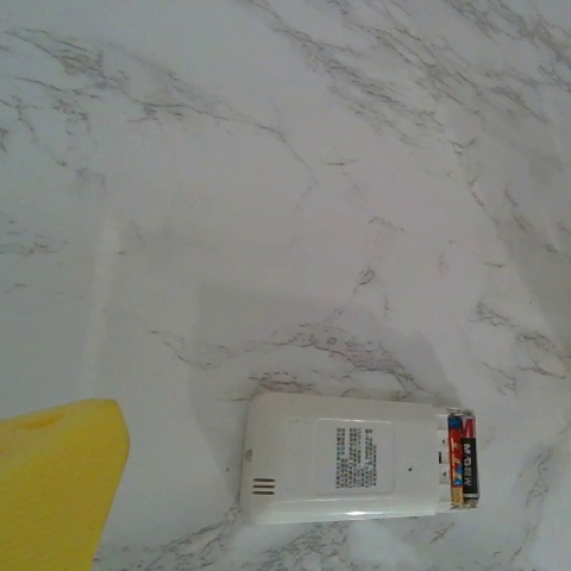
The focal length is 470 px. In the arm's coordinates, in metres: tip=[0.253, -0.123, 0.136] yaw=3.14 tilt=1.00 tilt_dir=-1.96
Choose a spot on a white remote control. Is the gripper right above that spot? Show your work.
White remote control: at (346, 474)
Going straight down, the gripper lands at: (212, 445)
Gap right in the image ≈ 0.056 m
Gap up in the image ≈ -0.011 m
Image right, in the arm's axes = (cos(yaw), sin(yaw)) = (cos(3.14), sin(3.14)) = (-1.000, 0.002)
Image up, in the arm's axes = (-sin(yaw), cos(yaw)) = (-0.002, -1.000)
Move = gap right × image right + gap up × image up = 0.056 × (-1.000, 0.002) + (-0.011) × (-0.002, -1.000) = (-0.056, 0.011) m
New position = tip + move = (0.253, -0.123) + (-0.056, 0.011) = (0.197, -0.112) m
Length of the move = √((-0.056)² + 0.011²) = 0.057 m
Lined up (within 0.02 m)? 0.057 ≥ 0.02, so no
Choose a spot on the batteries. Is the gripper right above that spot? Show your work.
Batteries: at (464, 468)
Going straight down, the gripper lands at: (212, 445)
Gap right in the image ≈ 0.128 m
Gap up in the image ≈ -0.008 m
Image right, in the arm's axes = (cos(yaw), sin(yaw)) = (cos(3.14), sin(3.14)) = (-1.000, 0.002)
Image up, in the arm's axes = (-sin(yaw), cos(yaw)) = (-0.002, -1.000)
Move = gap right × image right + gap up × image up = 0.128 × (-1.000, 0.002) + (-0.008) × (-0.002, -1.000) = (-0.128, 0.008) m
New position = tip + move = (0.253, -0.123) + (-0.128, 0.008) = (0.125, -0.115) m
Length of the move = √((-0.128)² + 0.008²) = 0.128 m
Lined up (within 0.02 m)? 0.128 ≥ 0.02, so no
